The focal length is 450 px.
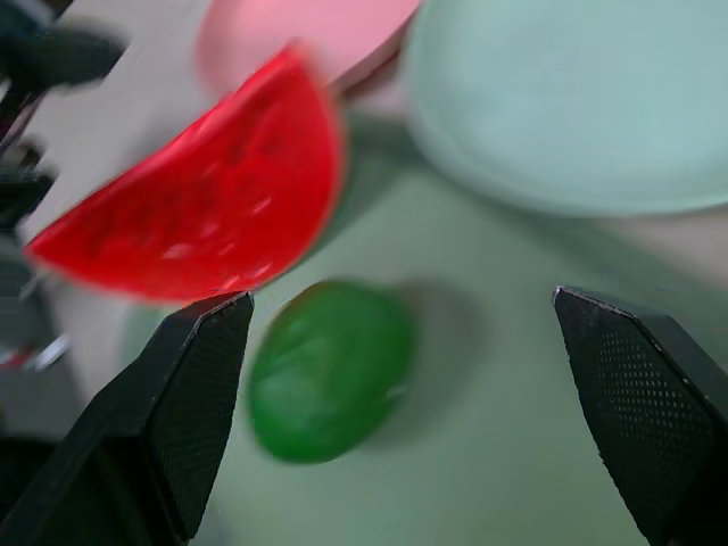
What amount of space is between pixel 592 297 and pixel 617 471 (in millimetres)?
31

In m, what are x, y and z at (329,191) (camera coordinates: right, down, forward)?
(-0.012, -0.036, 0.203)

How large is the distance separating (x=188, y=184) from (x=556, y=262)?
15.4 cm

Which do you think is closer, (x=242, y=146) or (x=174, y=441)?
(x=174, y=441)

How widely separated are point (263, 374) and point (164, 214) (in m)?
0.092

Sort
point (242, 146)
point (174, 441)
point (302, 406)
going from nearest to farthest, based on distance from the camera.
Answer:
point (174, 441), point (302, 406), point (242, 146)

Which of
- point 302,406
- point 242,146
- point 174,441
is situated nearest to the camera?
point 174,441

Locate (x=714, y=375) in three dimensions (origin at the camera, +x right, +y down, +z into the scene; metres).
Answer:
(0.051, 0.015, 0.062)

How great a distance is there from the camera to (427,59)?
0.714 ft

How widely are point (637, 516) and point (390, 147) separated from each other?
0.629 feet

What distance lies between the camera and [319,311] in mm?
157

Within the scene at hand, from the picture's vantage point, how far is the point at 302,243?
0.713 feet

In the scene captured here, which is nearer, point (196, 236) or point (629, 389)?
point (629, 389)

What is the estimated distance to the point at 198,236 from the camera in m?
0.209

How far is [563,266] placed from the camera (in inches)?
6.70

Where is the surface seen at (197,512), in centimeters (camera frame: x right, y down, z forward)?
(-2.5, 3.8, 6.9)

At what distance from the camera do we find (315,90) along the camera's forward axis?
17.9 cm

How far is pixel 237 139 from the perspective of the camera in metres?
0.184

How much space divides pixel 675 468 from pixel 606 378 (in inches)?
0.75

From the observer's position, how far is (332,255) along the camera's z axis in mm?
228

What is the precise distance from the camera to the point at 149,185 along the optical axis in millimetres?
187

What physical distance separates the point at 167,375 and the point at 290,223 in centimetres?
15.3

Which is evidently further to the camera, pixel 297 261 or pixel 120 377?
pixel 297 261
